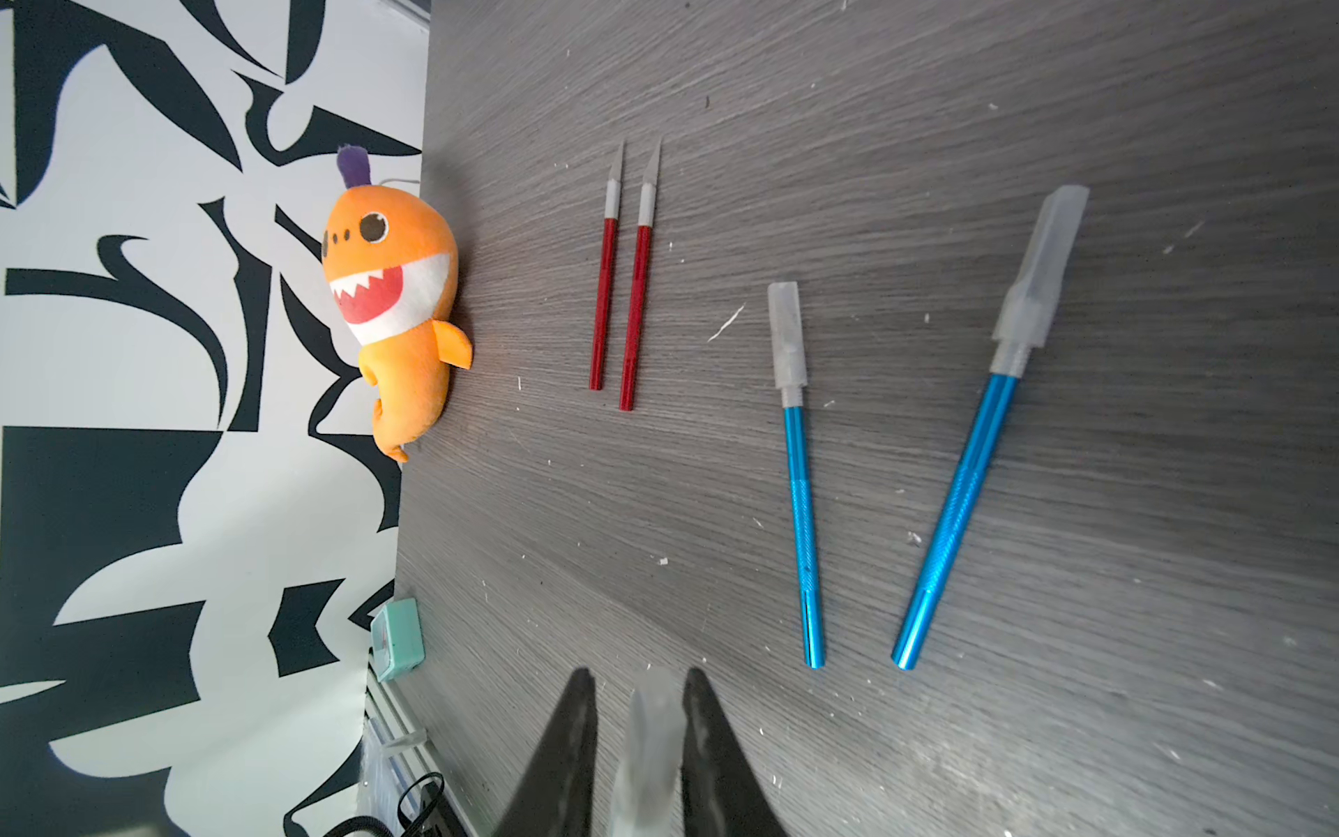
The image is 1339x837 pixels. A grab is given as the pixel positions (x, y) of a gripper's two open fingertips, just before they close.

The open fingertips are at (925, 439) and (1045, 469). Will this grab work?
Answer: Yes

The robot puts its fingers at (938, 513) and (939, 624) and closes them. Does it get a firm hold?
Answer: No

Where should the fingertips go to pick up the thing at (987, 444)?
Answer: [[921, 462], [1029, 497]]

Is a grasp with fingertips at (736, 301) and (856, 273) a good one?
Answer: No

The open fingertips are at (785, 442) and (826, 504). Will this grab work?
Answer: No

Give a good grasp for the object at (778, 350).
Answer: [[773, 472], [839, 467]]

